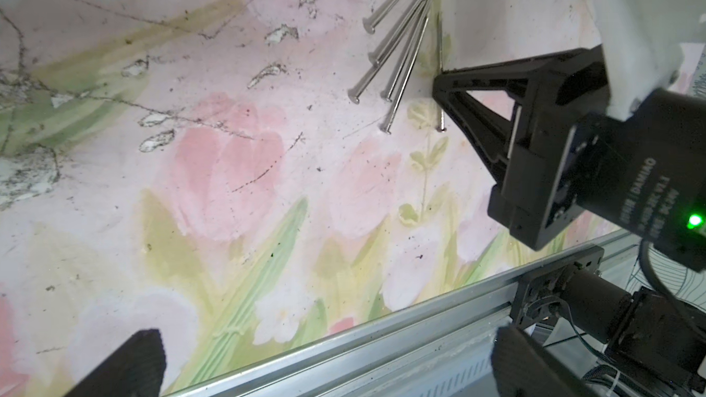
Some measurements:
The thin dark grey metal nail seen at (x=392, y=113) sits 152 millimetres from the gripper's fingertips.
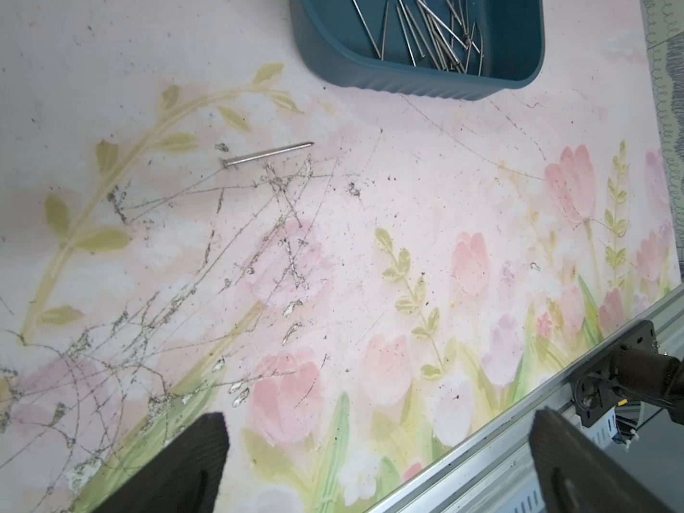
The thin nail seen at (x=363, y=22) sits 318 millimetres from the gripper's fingertips.
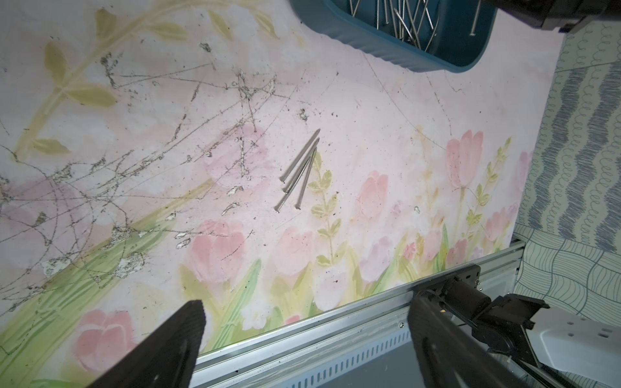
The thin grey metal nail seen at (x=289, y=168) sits 180 millimetres from the gripper's fingertips.
